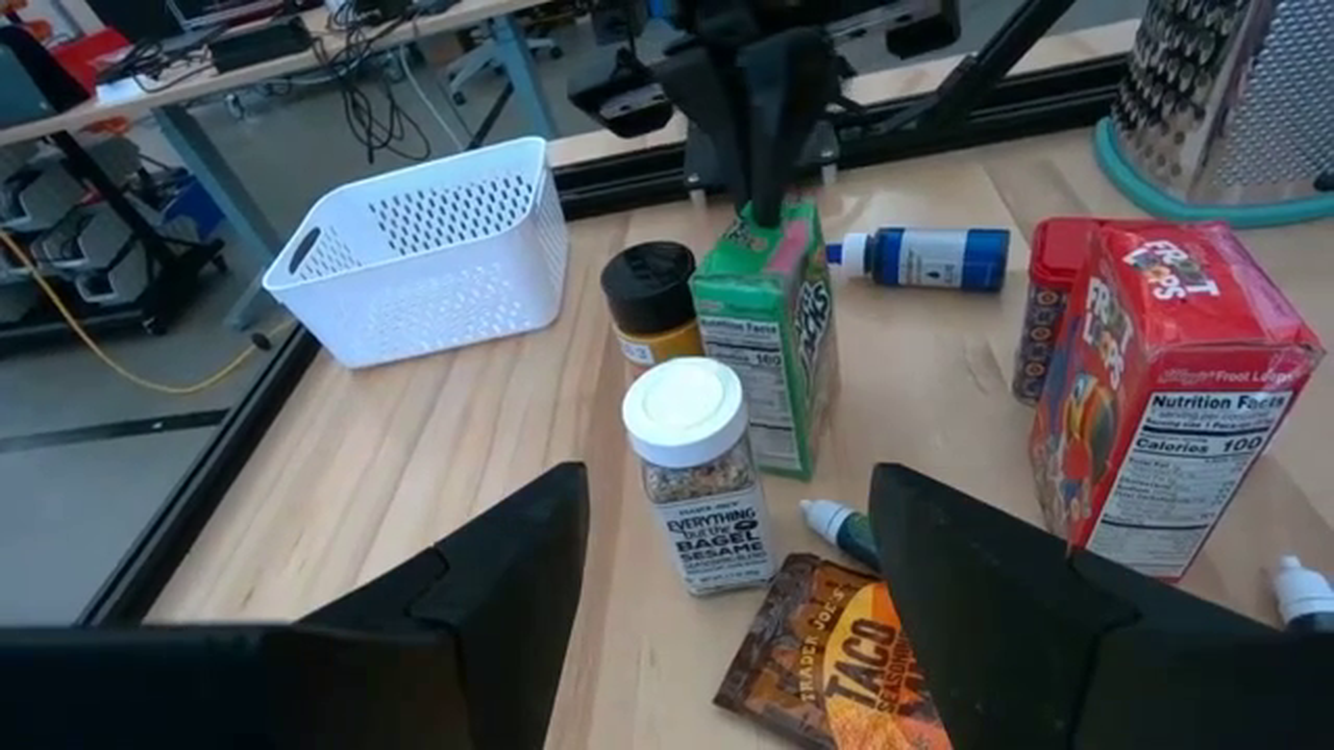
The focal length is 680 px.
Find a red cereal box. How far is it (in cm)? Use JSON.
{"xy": [1189, 346], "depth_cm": 19.1}
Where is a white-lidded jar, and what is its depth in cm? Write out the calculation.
Location: (682, 407)
Edge pixels: (644, 487), (752, 464)
Size in pixels = sqrt((752 - 644)**2 + (487 - 464)**2) = 110 px
Physical size ~ 4.1 cm
Distance from the camera = focal length * physical size / size in pixels = 680 * 4.1 / 110 = 25.3 cm
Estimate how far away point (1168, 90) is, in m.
0.40
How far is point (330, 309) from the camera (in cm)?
45.7
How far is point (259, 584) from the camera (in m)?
0.37
